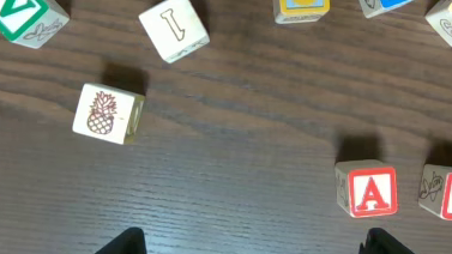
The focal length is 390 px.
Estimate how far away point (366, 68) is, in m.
0.264
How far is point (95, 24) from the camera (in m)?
0.251
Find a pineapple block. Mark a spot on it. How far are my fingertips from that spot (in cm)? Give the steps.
Where the fingertips would meet: at (247, 250), depth ≈ 9.5 cm
Pineapple block: at (108, 113), depth ≈ 22.5 cm
Ahead = object depth - fingertip depth = 22.5 - 9.5 = 13.0 cm
Right of the fingertips ≈ -8.1 cm
Down from the fingertips ≈ -3.4 cm
Straight-line distance = √(ahead² + right² + down²) = √(13.0² + (-8.1)² + (-3.4)²) = 15.7 cm
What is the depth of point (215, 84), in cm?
25.8
